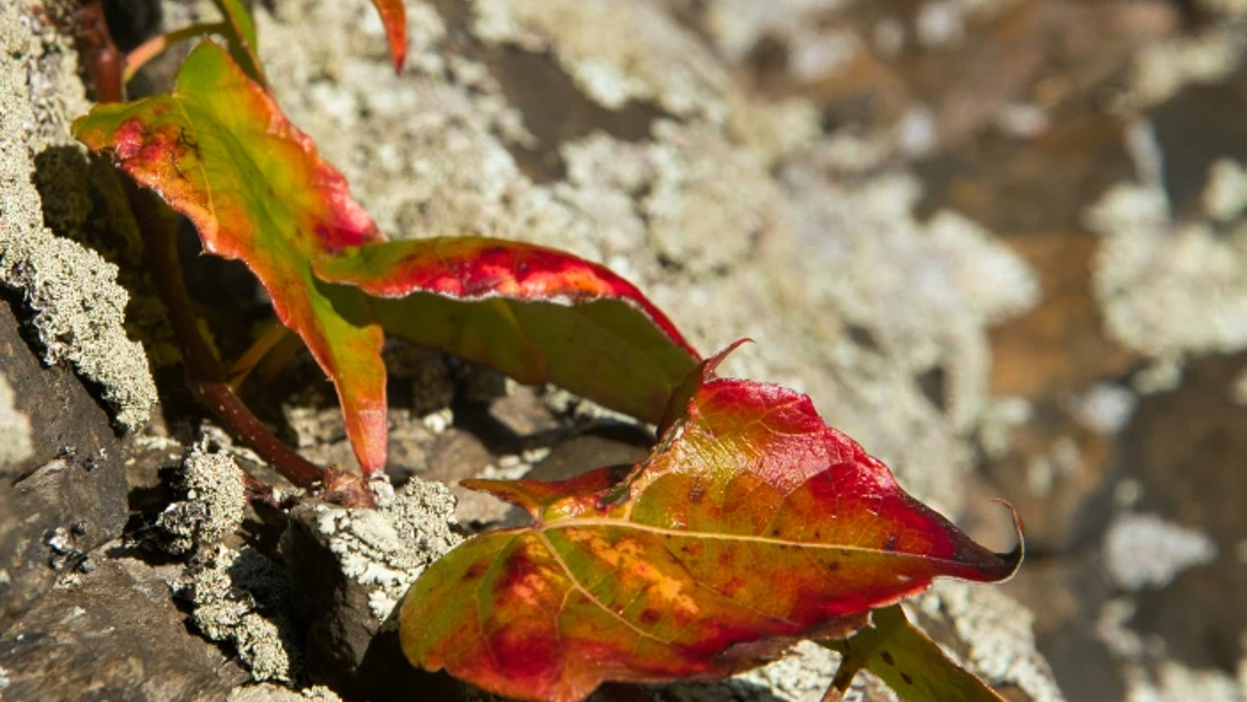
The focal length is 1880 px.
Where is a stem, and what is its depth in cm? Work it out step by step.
Position in the image: (199, 344)
Opposite edges: (121, 178), (302, 486)
Apparent span = √((302 − 121)² + (486 − 178)²) = 357 px
Actual span ≈ 3.4 cm
Distance = focal length × actual span / apparent span = 1880 × 3.4 / 357 = 17.9 cm
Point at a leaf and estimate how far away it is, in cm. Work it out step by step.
Position in the image: (682, 555)
Opposite edges: (401, 630), (1017, 555)
Apparent span = √((1017 − 401)² + (630 − 555)²) = 621 px
Actual span ≈ 5.1 cm
Distance = focal length × actual span / apparent span = 1880 × 5.1 / 621 = 15.4 cm
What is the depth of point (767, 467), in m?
0.161
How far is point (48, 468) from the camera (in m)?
0.159
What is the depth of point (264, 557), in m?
0.173
